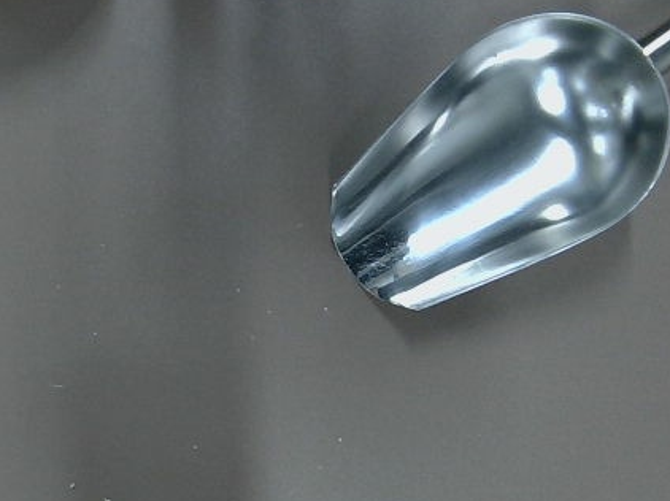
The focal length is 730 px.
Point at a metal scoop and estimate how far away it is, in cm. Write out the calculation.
Position in the image: (504, 164)
Edge pixels: (493, 30), (596, 236)
Size in the image = √((596 - 493)² + (236 - 30)²) = 230 px
Actual size ≈ 10.1 cm
Distance from the camera = focal length × actual size / size in the image = 730 × 10.1 / 230 = 32.1 cm
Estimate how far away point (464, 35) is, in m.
0.359
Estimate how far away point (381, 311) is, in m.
0.357
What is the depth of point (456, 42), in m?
0.359
